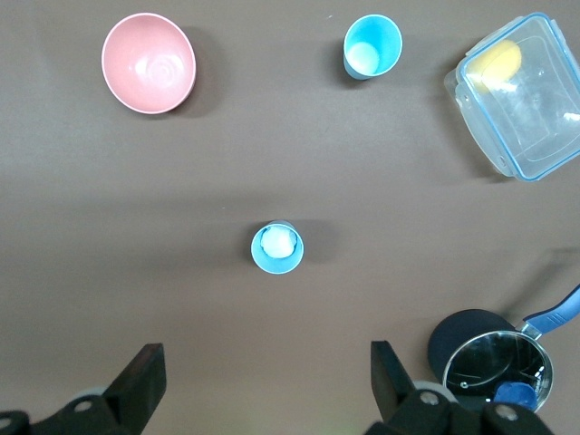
(1) For this image, determine the depth of point (333,118). Use cm.
Solution: 55.3
(2) So how far away from us is point (215,323) in this picture, in cm?
Solution: 62.8
(3) Distance, point (215,323) to point (78,300), in cm?
Solution: 24.9
(4) the depth at point (289,242), in cm?
Solution: 58.7
(5) Does point (78,300) appear deeper in the image than point (384,364)?
Solution: Yes
(6) What's the camera depth reading for point (312,249), in cm?
Solution: 59.7
(7) Let me check the distance from point (333,118) to point (384,364). Use cm.
Solution: 47.8
(8) What is the distance between point (312,249) and point (347,336), measured point to point, in cm?
Solution: 17.5
